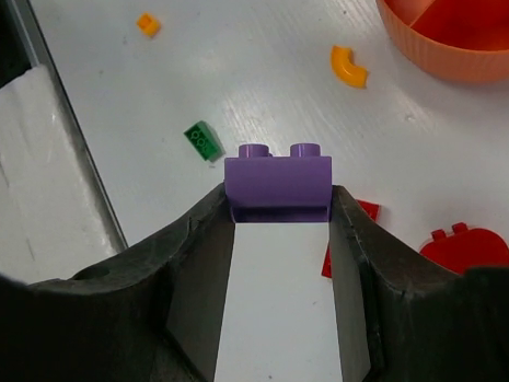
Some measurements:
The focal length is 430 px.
> Does a 0.01 metres opening suffice to grasp the purple brick at 278,185 across its width?
(a) Yes
(b) No
(b)
> Where along the depth axis is the purple brick at 278,185, counting from the camera?
(a) 0.126 metres
(b) 0.178 metres
(a)
